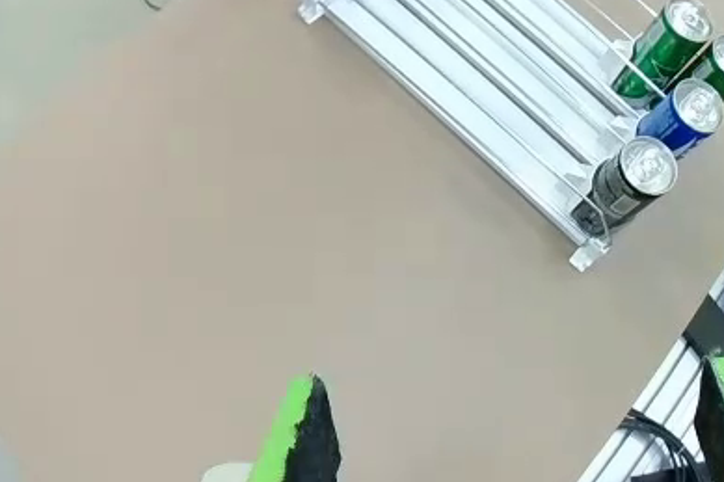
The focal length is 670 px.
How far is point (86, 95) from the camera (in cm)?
57.0
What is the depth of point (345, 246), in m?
0.582
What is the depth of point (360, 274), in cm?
57.6
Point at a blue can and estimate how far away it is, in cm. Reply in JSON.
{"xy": [691, 114], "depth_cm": 54.2}
